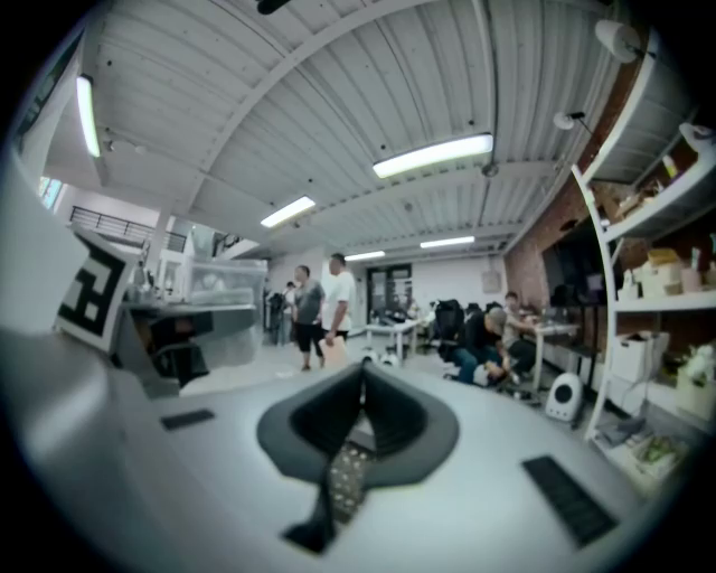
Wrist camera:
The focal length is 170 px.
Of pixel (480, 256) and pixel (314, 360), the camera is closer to pixel (314, 360).
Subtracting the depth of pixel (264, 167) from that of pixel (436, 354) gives 1.44 m.
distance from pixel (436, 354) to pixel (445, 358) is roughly 1.77 m
